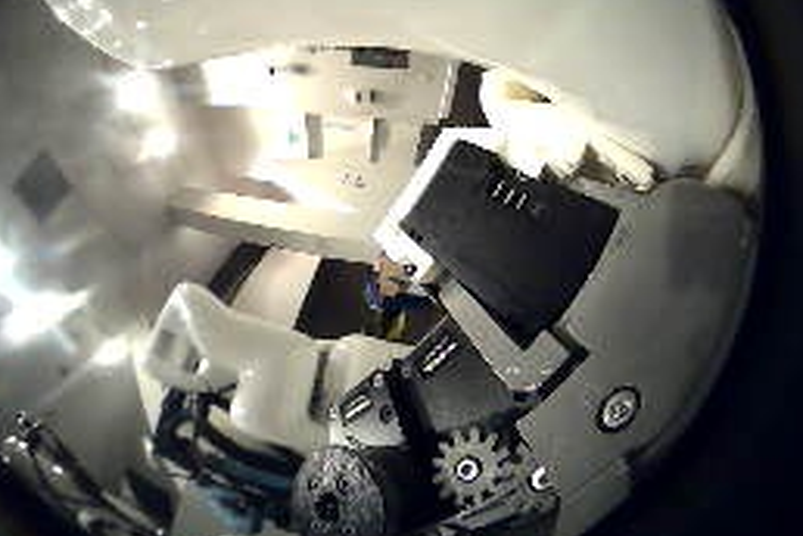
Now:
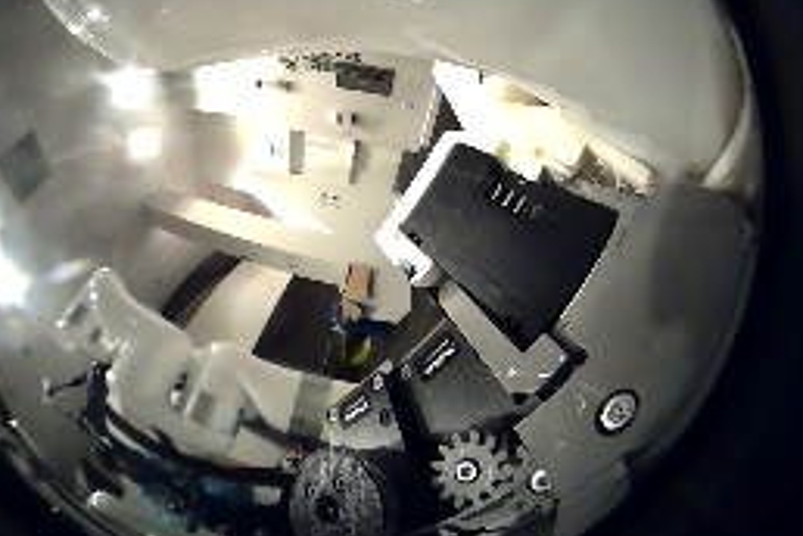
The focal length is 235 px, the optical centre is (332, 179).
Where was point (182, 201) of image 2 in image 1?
[205, 196]
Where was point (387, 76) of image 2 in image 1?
[402, 53]
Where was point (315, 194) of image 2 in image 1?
[338, 176]
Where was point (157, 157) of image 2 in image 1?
[175, 155]
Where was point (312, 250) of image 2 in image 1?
[338, 232]
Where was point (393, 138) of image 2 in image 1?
[413, 113]
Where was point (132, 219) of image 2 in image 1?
[157, 221]
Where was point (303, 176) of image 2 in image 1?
[323, 159]
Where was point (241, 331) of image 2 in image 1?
[276, 315]
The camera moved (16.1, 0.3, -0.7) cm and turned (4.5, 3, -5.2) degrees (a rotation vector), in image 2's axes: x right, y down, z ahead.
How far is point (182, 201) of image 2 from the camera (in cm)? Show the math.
Match in image 1: (205, 196)
Lens distortion: too large to triangulate
Depth ≈ 321.4 cm
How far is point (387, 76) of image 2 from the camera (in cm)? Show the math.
Match in image 1: (402, 53)
Lens distortion: too large to triangulate
Depth ≈ 267.6 cm
